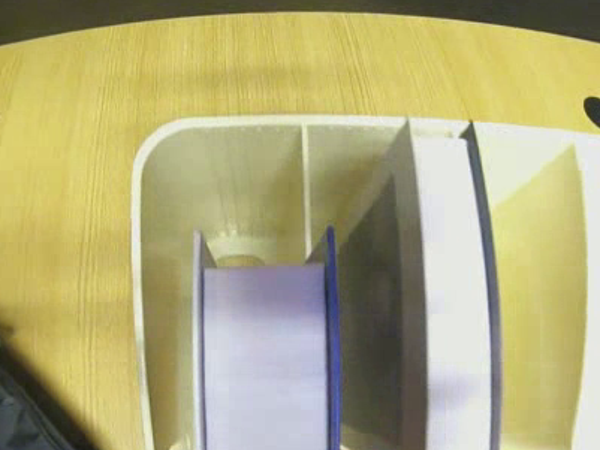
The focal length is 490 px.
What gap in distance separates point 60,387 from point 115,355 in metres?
0.061

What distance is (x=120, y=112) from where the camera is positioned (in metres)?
0.445

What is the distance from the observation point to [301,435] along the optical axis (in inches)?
4.23

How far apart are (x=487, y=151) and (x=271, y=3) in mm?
327

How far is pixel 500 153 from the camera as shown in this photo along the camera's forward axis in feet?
0.864

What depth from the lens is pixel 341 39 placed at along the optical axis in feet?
1.629

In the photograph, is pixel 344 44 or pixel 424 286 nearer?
pixel 424 286

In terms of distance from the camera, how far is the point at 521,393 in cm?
30.0

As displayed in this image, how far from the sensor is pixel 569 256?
0.848 ft

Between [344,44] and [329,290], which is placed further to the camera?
[344,44]

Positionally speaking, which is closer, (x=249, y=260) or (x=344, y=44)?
(x=249, y=260)

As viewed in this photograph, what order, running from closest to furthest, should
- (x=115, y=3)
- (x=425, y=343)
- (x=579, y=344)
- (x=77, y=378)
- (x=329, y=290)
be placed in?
(x=329, y=290) → (x=425, y=343) → (x=579, y=344) → (x=77, y=378) → (x=115, y=3)

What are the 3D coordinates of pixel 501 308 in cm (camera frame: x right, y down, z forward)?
(15.8, 7.0, 34.4)

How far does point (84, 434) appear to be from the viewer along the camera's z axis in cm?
32.9

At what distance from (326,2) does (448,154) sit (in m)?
0.368

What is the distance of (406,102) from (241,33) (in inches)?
7.81

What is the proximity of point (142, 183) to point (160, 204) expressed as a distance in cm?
3.5

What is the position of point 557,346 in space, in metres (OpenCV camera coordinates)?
(0.165, 0.082, 0.263)

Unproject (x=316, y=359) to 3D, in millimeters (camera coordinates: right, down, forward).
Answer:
(4, 38, 114)

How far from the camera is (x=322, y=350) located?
0.115 meters

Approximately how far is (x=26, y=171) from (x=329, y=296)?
41.2cm

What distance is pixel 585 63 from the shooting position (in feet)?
1.717

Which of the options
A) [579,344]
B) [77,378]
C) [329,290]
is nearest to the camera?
[329,290]
